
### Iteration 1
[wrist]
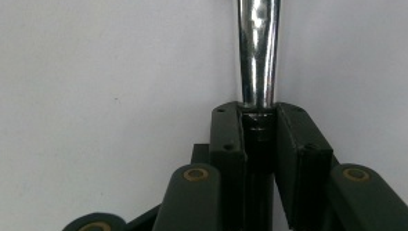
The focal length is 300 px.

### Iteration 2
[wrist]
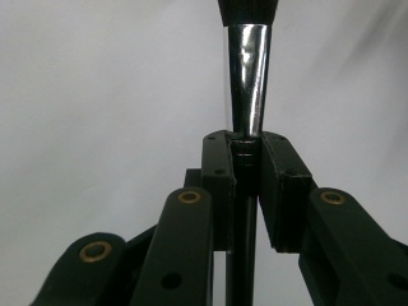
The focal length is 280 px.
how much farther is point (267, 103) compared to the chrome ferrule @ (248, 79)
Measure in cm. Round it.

14

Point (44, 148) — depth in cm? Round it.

16

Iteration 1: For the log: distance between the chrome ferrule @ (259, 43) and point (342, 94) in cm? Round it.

4

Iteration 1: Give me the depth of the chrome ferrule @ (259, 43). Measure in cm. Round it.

8

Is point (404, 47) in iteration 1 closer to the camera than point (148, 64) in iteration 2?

yes

